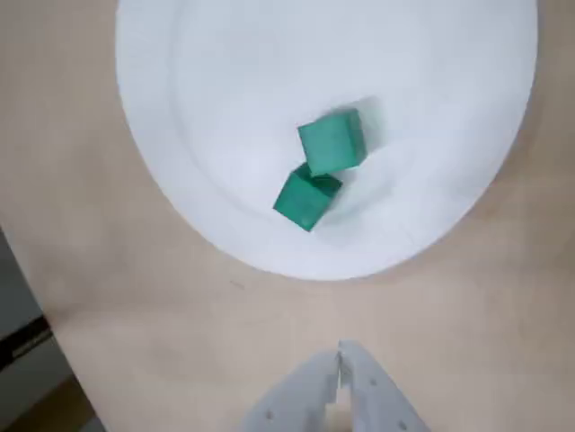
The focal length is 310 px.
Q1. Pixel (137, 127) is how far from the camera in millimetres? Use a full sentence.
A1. Pixel (137, 127) appears at a camera distance of 193 mm.

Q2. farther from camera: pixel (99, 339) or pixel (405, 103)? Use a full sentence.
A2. Depth comparison of pixel (99, 339) and pixel (405, 103): the farther is pixel (99, 339).

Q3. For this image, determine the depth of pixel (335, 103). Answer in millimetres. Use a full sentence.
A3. The range from the camera to pixel (335, 103) is 144 mm.

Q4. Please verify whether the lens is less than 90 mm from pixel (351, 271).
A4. no

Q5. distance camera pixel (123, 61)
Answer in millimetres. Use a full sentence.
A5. Pixel (123, 61) appears at a camera distance of 179 mm.

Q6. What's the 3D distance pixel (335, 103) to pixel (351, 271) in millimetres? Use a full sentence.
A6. The distance of pixel (335, 103) from pixel (351, 271) is about 86 mm.

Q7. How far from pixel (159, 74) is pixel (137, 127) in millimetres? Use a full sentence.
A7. Pixel (137, 127) and pixel (159, 74) are 36 mm apart.

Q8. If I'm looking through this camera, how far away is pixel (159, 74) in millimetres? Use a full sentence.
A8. Pixel (159, 74) lies at roughly 173 mm from the camera.

